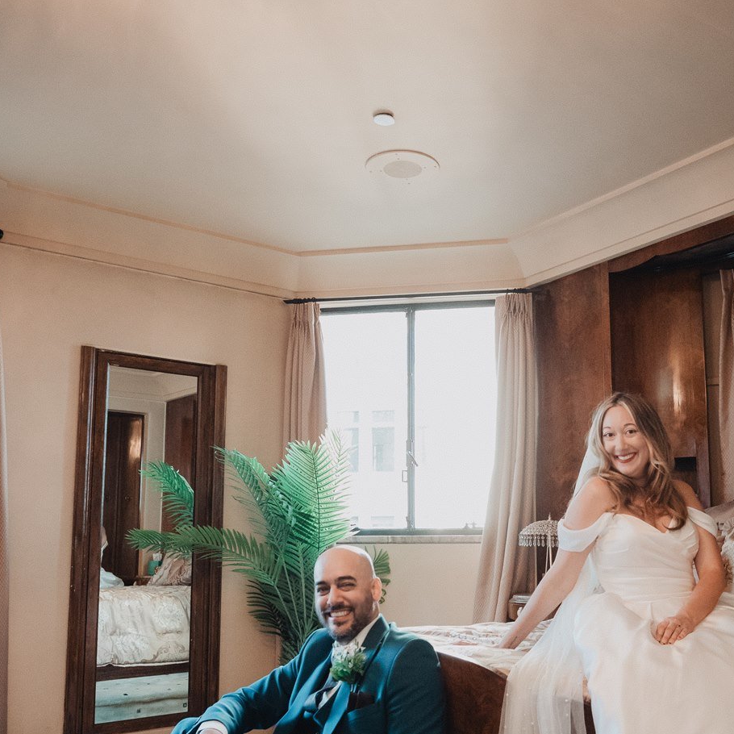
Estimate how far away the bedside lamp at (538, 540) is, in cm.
512.1
